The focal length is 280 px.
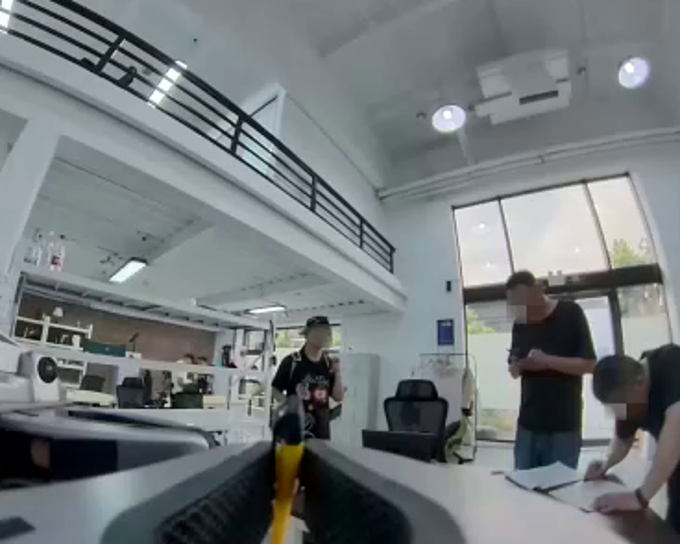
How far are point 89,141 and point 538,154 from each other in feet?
18.103

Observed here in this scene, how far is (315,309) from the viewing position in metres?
5.568

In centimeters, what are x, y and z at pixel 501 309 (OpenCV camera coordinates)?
(259.1, 55.9, 425.0)

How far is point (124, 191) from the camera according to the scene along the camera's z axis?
1.919m

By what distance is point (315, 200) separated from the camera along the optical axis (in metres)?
3.230

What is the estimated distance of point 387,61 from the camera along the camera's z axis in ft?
12.231

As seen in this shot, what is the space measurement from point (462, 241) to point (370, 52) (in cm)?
334.3

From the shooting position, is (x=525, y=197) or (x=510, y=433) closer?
(x=510, y=433)

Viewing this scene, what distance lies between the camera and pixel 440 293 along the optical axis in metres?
4.584

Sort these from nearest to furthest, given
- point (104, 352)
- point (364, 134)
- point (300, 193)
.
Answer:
point (104, 352) < point (300, 193) < point (364, 134)

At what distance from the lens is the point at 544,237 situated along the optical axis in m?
4.183

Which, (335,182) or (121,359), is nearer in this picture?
(121,359)

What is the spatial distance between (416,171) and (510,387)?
408.5 cm

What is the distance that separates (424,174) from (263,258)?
358.0cm

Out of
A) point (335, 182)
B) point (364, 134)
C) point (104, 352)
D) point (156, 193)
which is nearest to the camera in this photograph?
point (104, 352)

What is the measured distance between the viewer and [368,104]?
14.484 feet

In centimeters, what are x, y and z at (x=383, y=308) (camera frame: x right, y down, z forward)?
(70.9, 57.7, 453.7)

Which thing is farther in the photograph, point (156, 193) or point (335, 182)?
point (335, 182)

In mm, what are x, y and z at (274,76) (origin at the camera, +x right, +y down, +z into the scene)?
(-820, -2736, 3451)

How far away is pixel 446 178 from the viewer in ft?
15.548

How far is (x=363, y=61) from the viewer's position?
3.711 m

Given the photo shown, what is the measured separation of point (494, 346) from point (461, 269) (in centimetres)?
137.3

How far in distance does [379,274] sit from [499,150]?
316.1 centimetres
